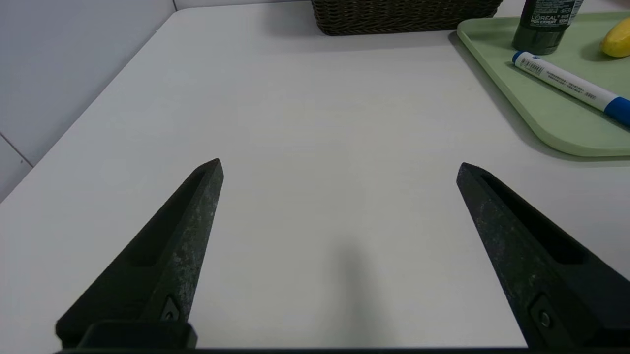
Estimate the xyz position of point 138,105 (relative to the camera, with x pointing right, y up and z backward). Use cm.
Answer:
(-18.9, 7.9, -33.7)

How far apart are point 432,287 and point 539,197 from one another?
0.358ft

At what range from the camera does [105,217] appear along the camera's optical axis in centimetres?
22.8

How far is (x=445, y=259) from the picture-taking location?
0.617ft

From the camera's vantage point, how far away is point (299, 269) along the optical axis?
0.190m

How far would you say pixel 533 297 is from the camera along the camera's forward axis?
8.0 centimetres

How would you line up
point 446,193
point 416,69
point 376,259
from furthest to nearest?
1. point 416,69
2. point 446,193
3. point 376,259

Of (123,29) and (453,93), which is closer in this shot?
(453,93)

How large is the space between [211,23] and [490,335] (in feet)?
1.776

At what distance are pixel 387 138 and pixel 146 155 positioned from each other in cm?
20.9

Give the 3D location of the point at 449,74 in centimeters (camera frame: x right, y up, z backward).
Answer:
(14.7, 11.4, -34.4)

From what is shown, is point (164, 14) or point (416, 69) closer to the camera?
point (416, 69)

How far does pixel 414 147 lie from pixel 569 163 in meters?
0.114

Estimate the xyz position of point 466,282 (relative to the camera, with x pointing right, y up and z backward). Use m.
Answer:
(0.085, -0.058, -0.177)

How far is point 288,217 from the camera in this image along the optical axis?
0.218 metres

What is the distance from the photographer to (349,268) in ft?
0.617

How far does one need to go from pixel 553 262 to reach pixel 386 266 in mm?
118

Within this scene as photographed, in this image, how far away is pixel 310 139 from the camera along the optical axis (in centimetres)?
27.7

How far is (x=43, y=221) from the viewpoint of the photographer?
8.96 inches

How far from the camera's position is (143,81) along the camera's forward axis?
1.232 ft

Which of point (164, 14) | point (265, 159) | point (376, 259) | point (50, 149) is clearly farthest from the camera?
point (164, 14)

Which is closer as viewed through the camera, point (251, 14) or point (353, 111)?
point (353, 111)

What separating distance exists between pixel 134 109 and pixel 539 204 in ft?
1.223
